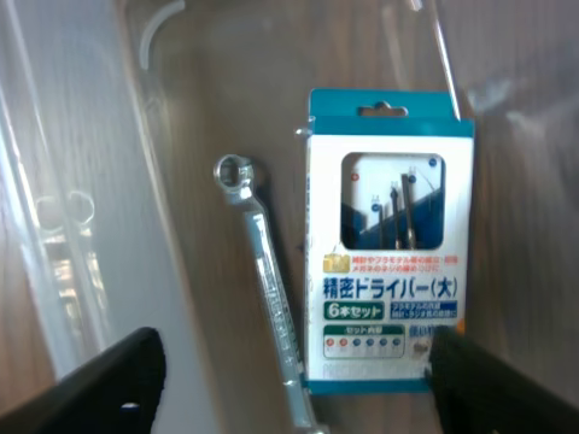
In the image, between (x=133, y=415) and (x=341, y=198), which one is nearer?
(x=133, y=415)

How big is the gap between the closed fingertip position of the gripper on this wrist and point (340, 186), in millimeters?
102

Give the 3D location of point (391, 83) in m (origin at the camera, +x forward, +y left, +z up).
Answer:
(0.206, -0.054, 0.070)

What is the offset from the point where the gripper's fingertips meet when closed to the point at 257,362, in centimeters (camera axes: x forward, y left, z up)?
(11.6, 1.7, -4.4)

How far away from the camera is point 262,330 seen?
0.210 meters

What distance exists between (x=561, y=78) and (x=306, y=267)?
174 mm

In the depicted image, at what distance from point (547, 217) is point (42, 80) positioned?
27.7 cm

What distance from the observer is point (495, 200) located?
0.214 m

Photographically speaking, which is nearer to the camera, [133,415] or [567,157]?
[133,415]

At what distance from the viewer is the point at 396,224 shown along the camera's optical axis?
0.192 metres

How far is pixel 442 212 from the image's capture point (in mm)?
187

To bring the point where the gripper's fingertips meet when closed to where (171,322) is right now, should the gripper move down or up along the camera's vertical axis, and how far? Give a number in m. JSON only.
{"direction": "down", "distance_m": 0.021}

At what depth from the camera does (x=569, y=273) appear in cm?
22.0

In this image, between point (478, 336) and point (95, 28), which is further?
point (478, 336)

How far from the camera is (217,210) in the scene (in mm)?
205

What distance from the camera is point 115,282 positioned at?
0.668 feet

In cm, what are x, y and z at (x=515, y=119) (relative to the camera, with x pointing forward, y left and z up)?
(21.1, -12.3, 5.3)

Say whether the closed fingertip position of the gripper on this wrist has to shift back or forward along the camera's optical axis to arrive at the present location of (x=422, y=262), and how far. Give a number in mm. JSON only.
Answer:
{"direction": "forward", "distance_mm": 92}

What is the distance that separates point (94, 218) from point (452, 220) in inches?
7.05

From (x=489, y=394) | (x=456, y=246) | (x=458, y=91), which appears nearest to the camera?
(x=489, y=394)

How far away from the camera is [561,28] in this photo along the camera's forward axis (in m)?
0.210

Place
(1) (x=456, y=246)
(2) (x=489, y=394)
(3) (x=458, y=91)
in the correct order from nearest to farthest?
1. (2) (x=489, y=394)
2. (1) (x=456, y=246)
3. (3) (x=458, y=91)

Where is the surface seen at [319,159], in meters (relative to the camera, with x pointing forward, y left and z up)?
(0.179, -0.013, 0.026)

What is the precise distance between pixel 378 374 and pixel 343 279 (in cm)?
5.1

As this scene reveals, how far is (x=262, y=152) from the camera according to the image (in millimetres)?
204

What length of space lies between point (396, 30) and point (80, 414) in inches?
8.35

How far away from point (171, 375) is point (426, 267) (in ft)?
0.471
